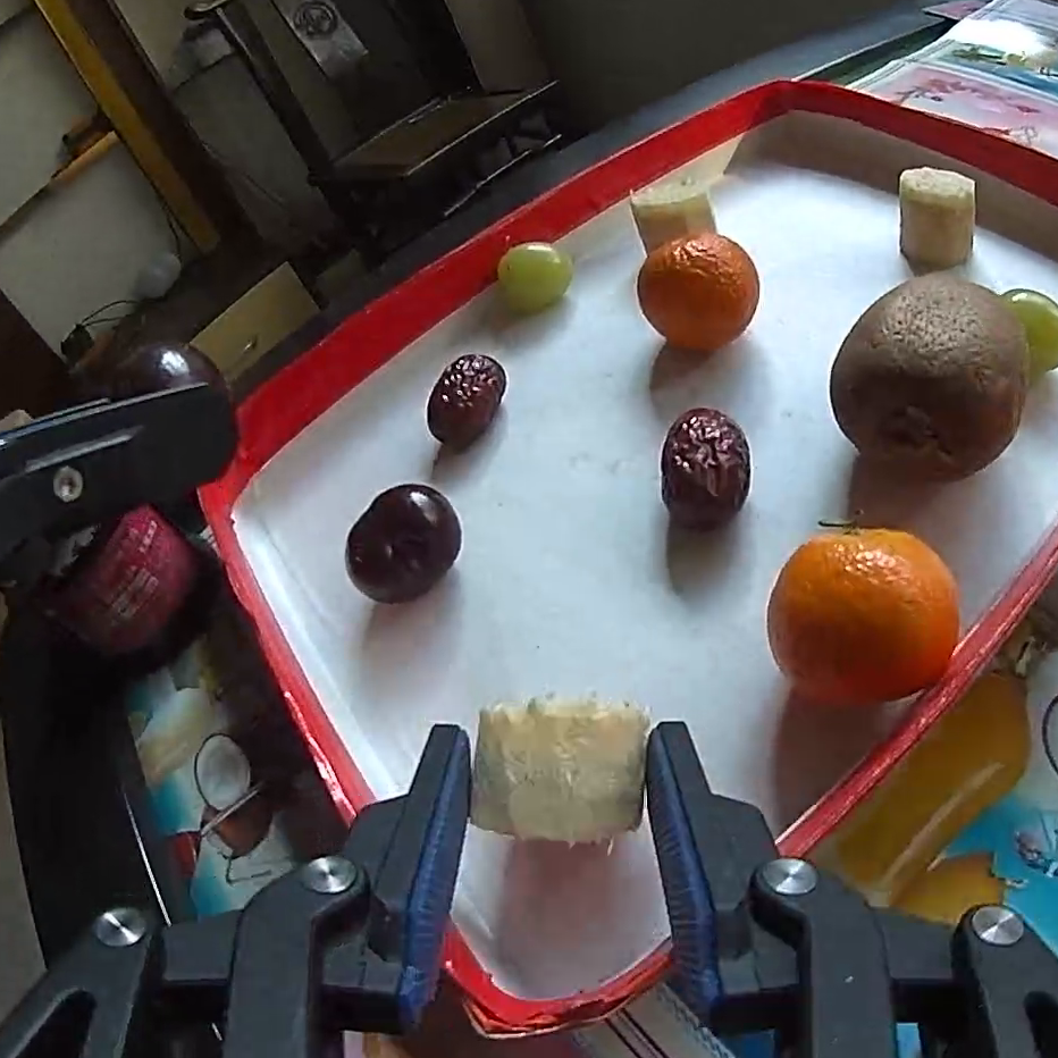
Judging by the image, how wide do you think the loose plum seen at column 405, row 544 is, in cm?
2.5 cm.

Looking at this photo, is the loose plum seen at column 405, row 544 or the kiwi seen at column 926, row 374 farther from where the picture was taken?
The loose plum.

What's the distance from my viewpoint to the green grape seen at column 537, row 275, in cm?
22.5 cm.

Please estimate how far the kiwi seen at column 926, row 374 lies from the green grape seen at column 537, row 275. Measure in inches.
5.6 in.

